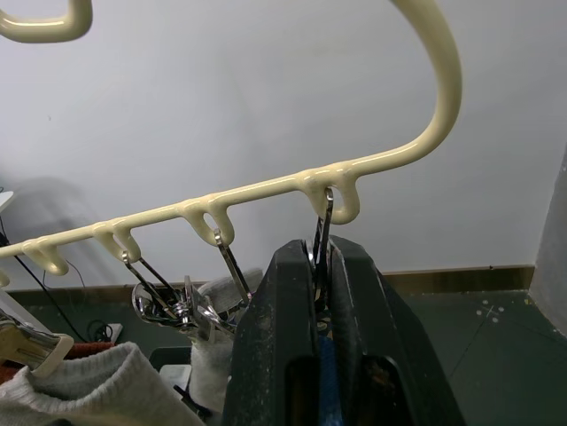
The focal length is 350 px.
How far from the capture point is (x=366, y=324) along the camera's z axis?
65 mm

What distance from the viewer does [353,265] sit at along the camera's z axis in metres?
0.080

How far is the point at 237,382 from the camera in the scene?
6.1 cm

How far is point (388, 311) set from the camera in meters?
0.068

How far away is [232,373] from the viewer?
0.062 meters

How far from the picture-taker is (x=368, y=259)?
0.083 meters

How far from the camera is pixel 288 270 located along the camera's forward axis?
3.11 inches
